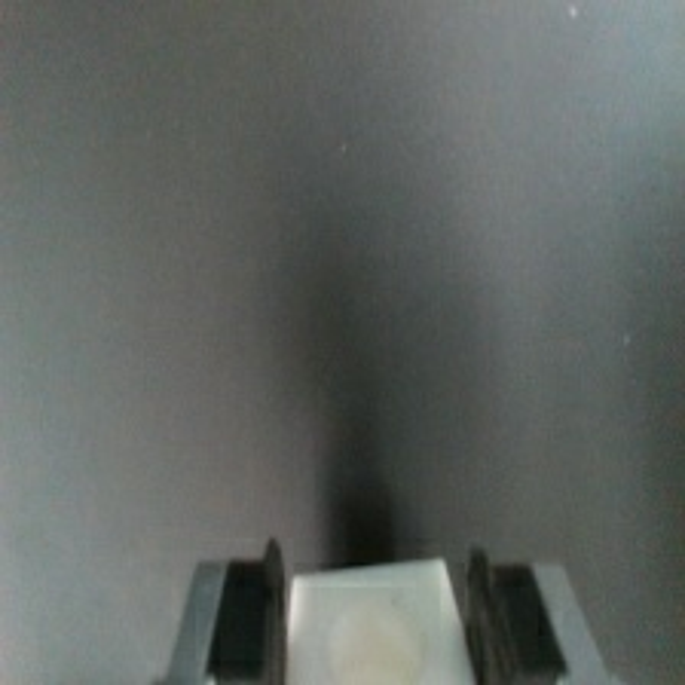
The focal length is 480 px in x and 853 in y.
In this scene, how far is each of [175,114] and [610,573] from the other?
0.356ft

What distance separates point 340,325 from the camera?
0.101m

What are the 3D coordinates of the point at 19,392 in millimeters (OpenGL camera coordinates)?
(-69, -7, -102)

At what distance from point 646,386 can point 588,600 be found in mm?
30

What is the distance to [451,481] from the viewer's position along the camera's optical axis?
105 mm

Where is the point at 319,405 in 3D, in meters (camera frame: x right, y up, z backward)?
(-0.006, -0.008, -0.103)

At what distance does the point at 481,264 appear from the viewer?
0.329 ft

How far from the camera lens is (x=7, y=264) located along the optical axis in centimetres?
10.0

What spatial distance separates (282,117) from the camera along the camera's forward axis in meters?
0.097

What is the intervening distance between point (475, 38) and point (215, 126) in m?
0.053

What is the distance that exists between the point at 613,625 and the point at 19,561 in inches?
5.23

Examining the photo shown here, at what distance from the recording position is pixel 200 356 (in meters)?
0.102

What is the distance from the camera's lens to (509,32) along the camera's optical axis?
95 mm

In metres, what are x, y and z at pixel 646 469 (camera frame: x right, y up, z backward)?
(0.065, -0.016, -0.106)

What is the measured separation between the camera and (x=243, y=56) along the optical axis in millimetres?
96

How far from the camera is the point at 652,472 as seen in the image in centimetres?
10.6

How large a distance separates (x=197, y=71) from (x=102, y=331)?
3.6 centimetres

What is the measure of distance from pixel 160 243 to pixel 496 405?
73 mm
